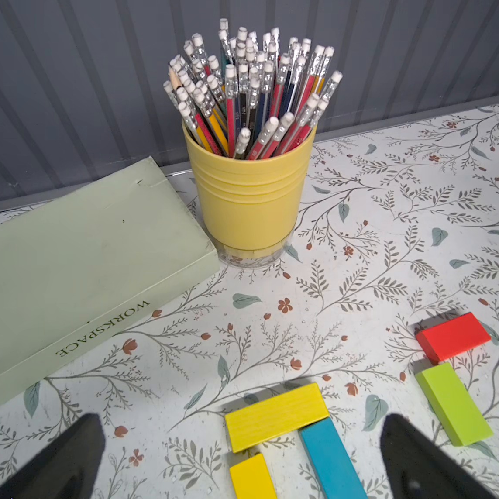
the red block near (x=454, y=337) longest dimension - 64 mm.
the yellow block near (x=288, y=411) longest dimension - 88 mm.
